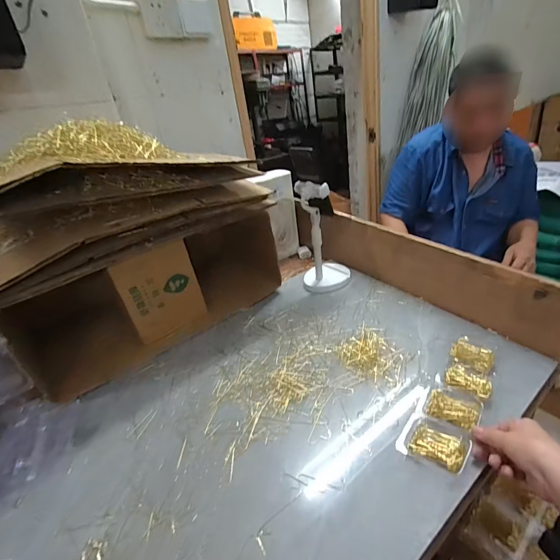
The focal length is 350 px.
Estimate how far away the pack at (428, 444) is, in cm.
47.9
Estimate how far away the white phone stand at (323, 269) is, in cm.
83.3
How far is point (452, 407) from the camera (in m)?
0.523
